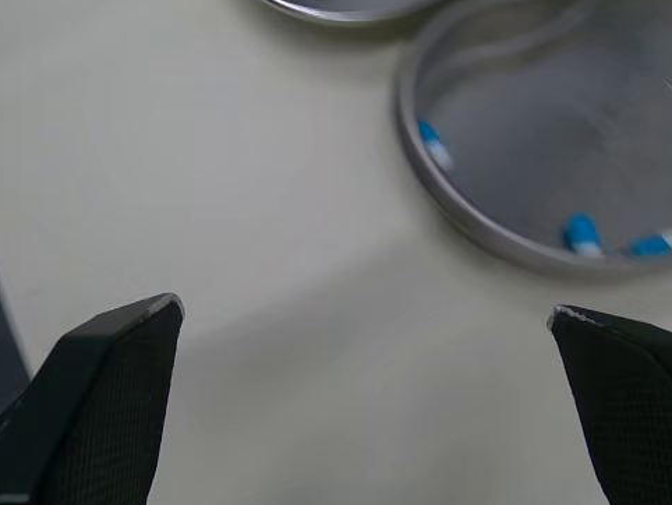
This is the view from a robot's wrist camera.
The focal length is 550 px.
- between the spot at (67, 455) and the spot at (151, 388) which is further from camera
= spot at (151, 388)
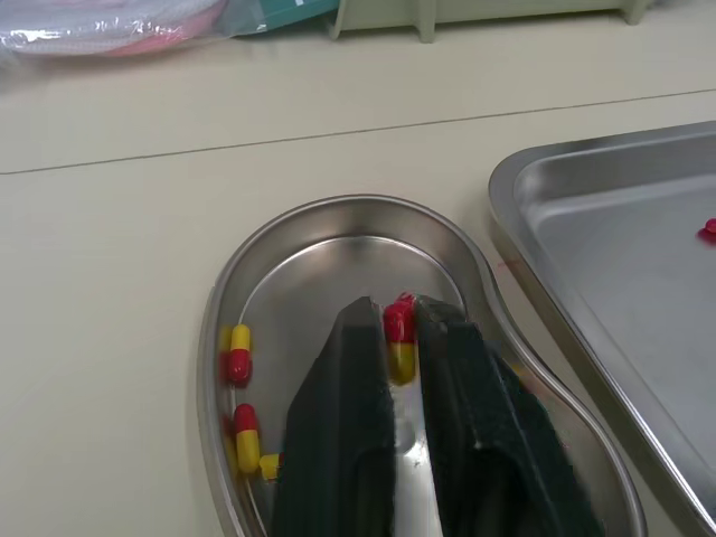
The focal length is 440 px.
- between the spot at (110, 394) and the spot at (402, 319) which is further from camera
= spot at (110, 394)
